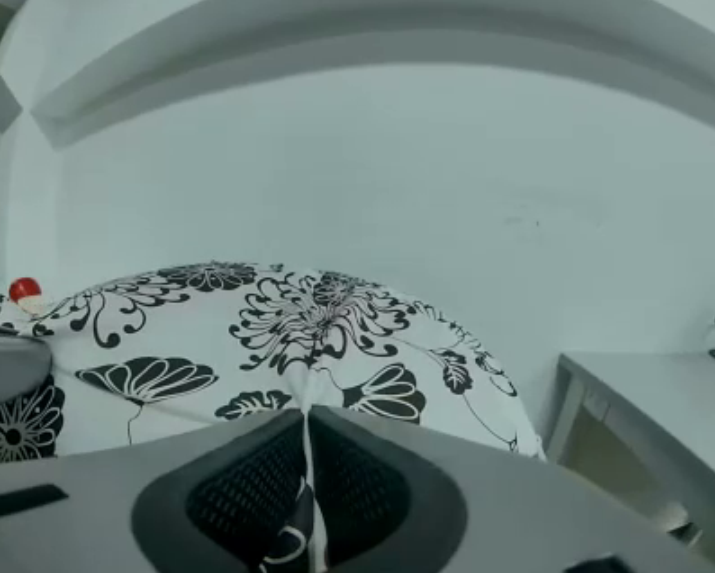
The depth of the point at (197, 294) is 152 mm.
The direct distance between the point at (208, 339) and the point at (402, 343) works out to 107 mm.
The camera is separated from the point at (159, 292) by 143 mm.
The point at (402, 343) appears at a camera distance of 149 mm.
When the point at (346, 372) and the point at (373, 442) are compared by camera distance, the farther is the point at (346, 372).
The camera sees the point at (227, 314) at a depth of 148 mm.
